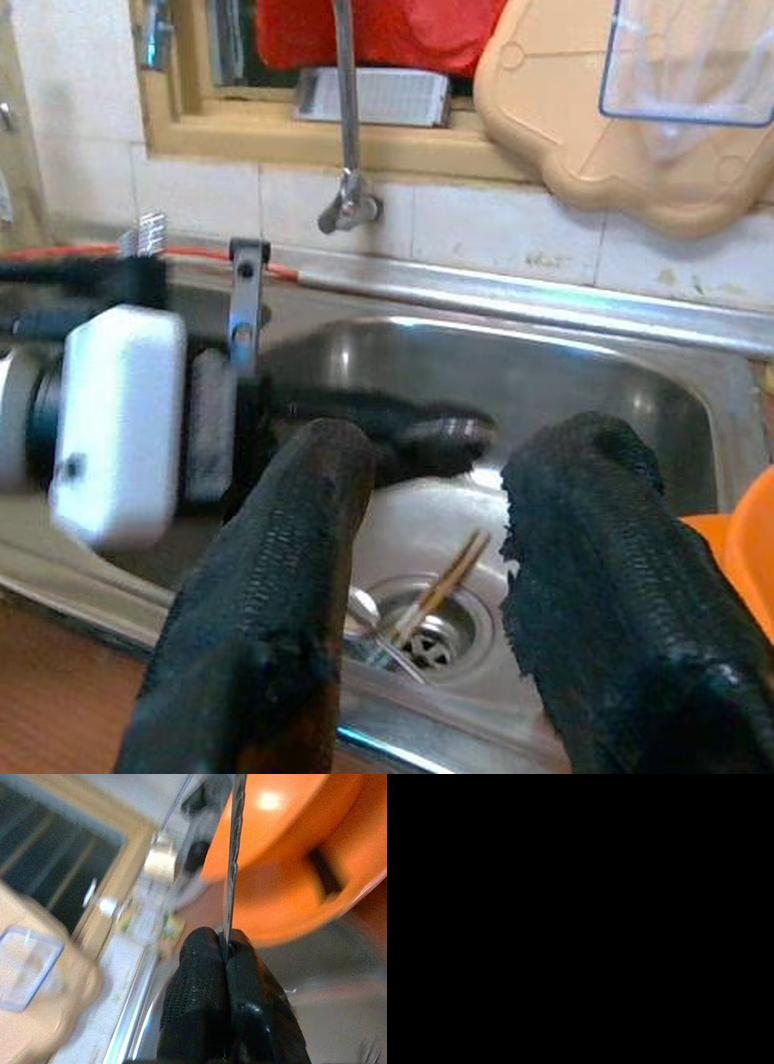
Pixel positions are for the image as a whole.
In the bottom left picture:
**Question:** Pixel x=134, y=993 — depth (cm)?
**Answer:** Roughly 49.6 cm

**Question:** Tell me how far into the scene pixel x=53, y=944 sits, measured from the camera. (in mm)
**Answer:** Roughly 441 mm

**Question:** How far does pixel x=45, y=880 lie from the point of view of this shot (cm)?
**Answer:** Roughly 59.6 cm

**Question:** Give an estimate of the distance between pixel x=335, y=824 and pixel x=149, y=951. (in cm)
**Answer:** Roughly 43.8 cm

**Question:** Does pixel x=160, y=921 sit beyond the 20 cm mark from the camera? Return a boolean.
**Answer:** True

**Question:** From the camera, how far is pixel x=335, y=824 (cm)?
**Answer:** Roughly 18.3 cm

